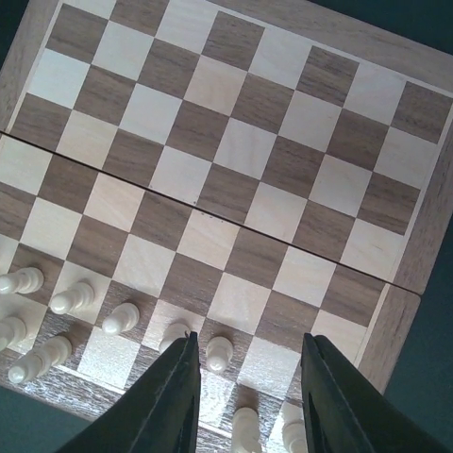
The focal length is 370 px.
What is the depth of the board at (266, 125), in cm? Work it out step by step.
Actual size ≈ 25.3 cm
Edges: (40, 42), (429, 186)
Size in pixels = √((429 - 40)² + (186 - 42)²) = 415 px
Depth = focal length × actual size / size in pixels = 370 × 25.3 / 415 = 22.6 cm
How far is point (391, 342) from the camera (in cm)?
21.8
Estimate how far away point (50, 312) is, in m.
0.222
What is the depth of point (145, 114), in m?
0.223
